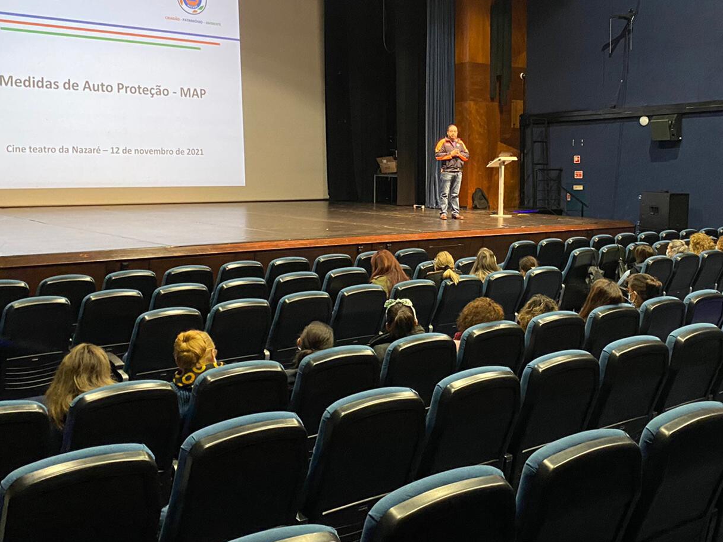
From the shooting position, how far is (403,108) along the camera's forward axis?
47.4 ft

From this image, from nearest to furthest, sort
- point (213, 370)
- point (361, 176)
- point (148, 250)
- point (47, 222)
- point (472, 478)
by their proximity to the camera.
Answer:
point (472, 478) < point (213, 370) < point (148, 250) < point (47, 222) < point (361, 176)

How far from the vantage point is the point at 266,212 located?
11.7 m

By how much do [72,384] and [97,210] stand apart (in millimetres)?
9178

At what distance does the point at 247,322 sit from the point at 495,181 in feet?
34.2

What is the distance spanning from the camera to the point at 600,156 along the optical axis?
13303mm

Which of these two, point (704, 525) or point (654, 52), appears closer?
point (704, 525)

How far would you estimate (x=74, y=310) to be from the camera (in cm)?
567

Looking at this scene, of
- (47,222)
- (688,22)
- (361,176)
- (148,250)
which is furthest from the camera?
(361,176)

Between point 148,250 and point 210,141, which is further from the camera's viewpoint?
point 210,141

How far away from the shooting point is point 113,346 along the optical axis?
16.5 feet

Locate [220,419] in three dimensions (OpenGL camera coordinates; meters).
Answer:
(-0.50, -0.53, -2.83)

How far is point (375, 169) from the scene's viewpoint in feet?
52.8

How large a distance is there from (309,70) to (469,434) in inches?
493

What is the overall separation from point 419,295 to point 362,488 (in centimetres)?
277

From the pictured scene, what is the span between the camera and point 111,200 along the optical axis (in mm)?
12180

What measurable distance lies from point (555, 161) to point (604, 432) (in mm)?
12974

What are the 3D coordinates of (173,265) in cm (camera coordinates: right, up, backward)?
(-167, 6, -697)

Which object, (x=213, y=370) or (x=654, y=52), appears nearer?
(x=213, y=370)

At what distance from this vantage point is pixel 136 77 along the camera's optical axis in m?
11.8

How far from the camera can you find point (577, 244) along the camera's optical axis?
835cm

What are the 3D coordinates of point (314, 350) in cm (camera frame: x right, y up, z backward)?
(-21, -36, -359)

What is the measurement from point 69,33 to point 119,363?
857 centimetres
